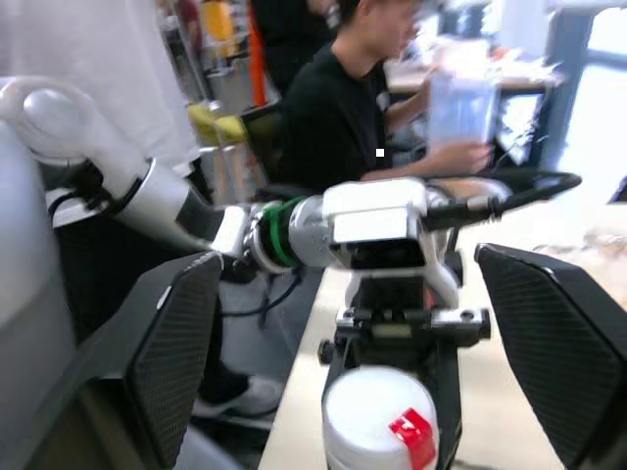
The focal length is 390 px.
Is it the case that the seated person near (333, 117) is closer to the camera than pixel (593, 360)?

No.

